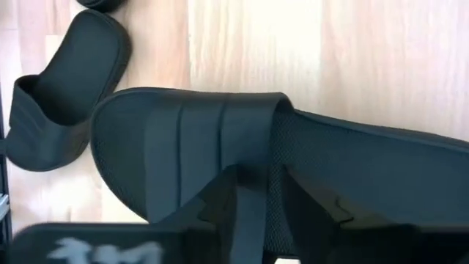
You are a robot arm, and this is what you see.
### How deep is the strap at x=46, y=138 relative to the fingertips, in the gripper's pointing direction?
Close to 19.4cm.

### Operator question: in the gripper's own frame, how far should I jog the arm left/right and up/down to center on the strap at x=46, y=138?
It's 26.3cm left and 6.2cm down in the gripper's frame.

